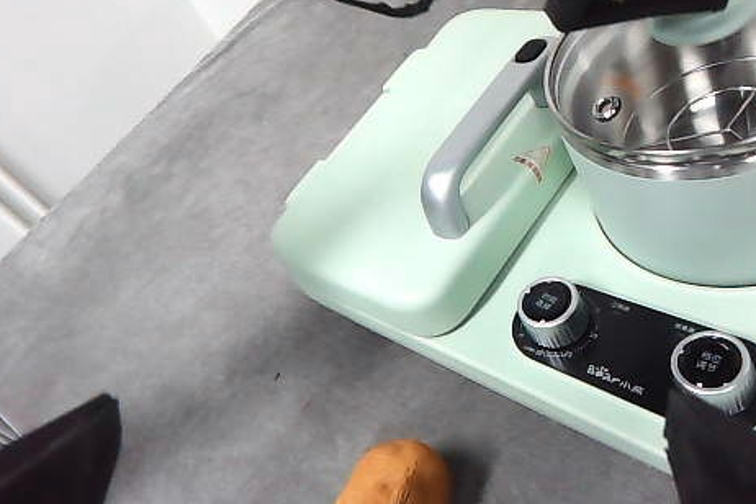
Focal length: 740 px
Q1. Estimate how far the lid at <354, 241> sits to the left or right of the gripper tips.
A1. left: 2.3 cm

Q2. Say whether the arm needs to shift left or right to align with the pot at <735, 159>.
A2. right

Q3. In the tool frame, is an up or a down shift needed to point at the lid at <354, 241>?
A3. down

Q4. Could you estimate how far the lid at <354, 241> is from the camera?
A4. 46.3 cm

